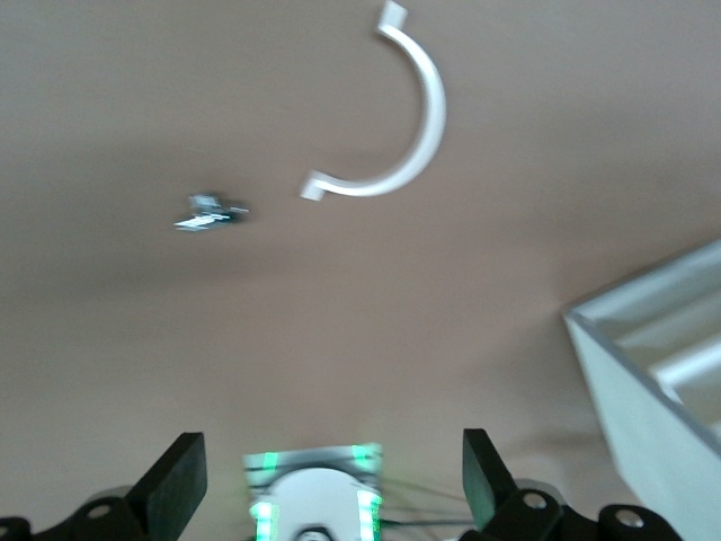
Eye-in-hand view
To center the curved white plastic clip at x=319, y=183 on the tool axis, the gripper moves 36 mm to the left and 131 mm up.
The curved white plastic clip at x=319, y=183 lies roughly 324 mm from the fingertips.
